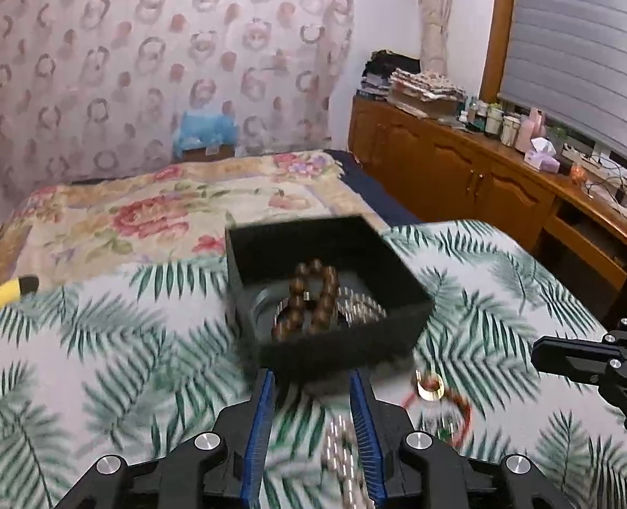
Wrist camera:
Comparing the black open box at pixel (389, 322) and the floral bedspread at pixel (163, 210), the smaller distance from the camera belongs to the black open box.
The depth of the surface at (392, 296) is 10.6 inches.
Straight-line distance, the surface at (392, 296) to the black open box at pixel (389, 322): 2.5 inches.
